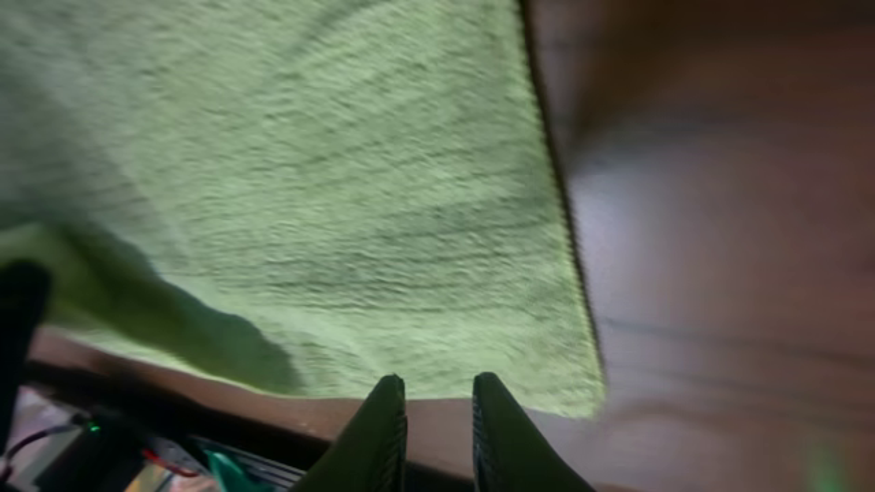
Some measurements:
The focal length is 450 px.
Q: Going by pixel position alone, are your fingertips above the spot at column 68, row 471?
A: yes
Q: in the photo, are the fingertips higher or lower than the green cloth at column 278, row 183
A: lower
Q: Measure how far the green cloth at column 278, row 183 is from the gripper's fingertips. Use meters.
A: 0.086
